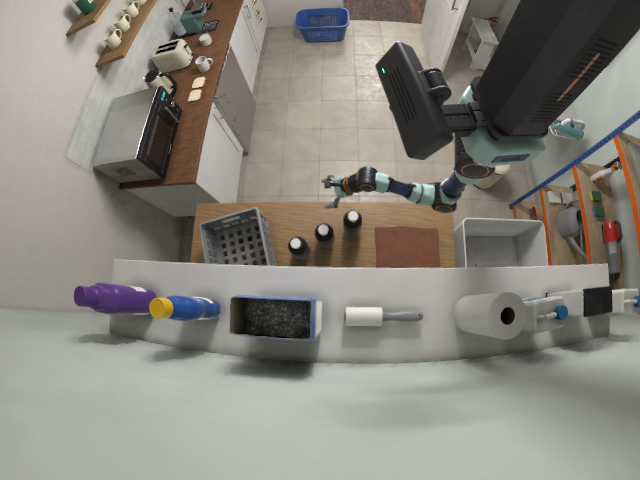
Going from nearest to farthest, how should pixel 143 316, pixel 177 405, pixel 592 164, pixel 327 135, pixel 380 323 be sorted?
pixel 177 405
pixel 380 323
pixel 143 316
pixel 592 164
pixel 327 135

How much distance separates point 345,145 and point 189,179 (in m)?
1.436

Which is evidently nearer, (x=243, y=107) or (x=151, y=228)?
(x=151, y=228)

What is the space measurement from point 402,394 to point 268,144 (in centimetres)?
246.1

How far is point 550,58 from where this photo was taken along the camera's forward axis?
0.279 meters

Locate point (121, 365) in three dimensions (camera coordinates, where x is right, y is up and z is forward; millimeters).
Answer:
(-447, -282, 528)

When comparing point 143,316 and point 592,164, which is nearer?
point 143,316

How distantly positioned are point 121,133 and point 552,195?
2.885m

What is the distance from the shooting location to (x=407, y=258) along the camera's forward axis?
1.387 m

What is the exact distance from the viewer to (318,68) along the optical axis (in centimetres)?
273.5

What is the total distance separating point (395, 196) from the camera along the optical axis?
238.9 centimetres

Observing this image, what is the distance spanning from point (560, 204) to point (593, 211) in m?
0.481

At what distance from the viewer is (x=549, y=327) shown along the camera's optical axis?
1.950 ft

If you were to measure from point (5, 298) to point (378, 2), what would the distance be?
4.501 metres

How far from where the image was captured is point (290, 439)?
31.6 cm

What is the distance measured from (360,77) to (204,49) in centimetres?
154.8

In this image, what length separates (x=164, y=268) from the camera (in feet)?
2.976

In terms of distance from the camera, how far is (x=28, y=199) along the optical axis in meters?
0.919

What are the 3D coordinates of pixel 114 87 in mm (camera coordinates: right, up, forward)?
(-1316, 976, 1420)

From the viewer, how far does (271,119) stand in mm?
2639

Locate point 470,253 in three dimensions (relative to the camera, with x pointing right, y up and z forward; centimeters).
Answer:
(94.2, -8.5, 170.8)

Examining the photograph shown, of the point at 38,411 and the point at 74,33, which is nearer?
the point at 38,411

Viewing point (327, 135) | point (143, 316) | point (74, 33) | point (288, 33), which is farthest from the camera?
point (288, 33)
